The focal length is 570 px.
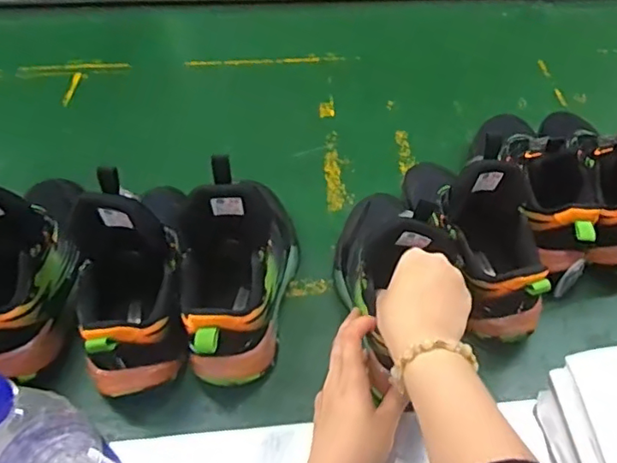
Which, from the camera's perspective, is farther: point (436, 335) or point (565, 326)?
point (565, 326)

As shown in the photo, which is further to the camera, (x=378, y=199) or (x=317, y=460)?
(x=378, y=199)

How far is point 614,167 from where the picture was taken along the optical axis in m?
0.57

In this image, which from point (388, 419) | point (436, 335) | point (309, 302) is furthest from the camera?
point (309, 302)

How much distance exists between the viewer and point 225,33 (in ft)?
3.50

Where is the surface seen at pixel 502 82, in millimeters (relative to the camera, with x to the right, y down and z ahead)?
(310, -237, 864)

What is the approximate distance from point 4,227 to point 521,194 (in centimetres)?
50.8

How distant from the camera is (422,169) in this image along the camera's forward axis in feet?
2.19

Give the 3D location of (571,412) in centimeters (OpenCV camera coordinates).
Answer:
(22.5, 15.4, 47.2)

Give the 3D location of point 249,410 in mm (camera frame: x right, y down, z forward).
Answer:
(-52, 166, 555)

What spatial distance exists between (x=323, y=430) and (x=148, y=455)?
0.26 m

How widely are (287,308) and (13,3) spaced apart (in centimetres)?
77.8

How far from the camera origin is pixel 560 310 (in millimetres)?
595

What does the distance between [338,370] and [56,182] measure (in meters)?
0.42

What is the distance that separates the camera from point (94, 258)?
53.5 cm

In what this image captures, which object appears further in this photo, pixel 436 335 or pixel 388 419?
pixel 388 419

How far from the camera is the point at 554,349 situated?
57.0 cm

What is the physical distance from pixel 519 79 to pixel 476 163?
422 mm

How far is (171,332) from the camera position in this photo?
541 millimetres

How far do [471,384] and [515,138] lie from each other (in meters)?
0.41

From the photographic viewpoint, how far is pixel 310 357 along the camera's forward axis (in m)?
0.56

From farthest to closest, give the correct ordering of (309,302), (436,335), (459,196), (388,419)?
(309,302), (459,196), (388,419), (436,335)

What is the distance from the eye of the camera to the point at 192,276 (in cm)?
54.0
